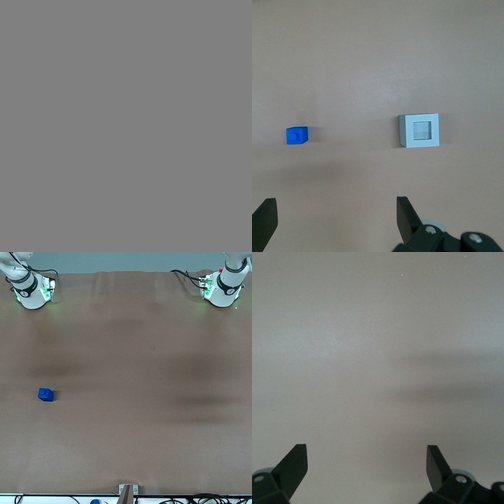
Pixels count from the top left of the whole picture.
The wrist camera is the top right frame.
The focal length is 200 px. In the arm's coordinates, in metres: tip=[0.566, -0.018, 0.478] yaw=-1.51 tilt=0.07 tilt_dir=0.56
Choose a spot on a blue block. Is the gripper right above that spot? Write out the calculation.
Blue block: pixel (297, 135)
Where the gripper would land: (354, 132)
Error right in the picture: about -0.158 m
Error up in the picture: about 0.004 m
Picture right, in the arm's axes = (cos(yaw), sin(yaw)) = (cos(-1.51), sin(-1.51)) = (0.061, -0.998)
Picture up, in the arm's axes = (-sin(yaw), cos(yaw)) = (0.998, 0.061)
Move = error right * picture right + error up * picture up = -0.158 * (0.061, -0.998) + 0.004 * (0.998, 0.061) = (-0.006, 0.158) m
New position = tip + move = (0.566, -0.018) + (-0.006, 0.158) = (0.560, 0.140) m
Distance to move = sqrt((-0.006)^2 + 0.158^2) = 0.158 m
Lined up (within 0.02 m)? 0.158 >= 0.02, so no
